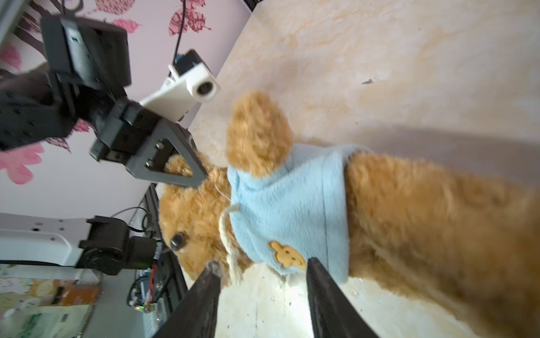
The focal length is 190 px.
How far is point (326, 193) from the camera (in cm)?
10.9
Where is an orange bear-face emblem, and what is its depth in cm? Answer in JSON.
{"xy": [287, 257], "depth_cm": 13.1}
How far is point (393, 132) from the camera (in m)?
0.209
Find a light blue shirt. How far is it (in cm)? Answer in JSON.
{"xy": [286, 205], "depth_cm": 12.1}
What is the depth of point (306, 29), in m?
0.400
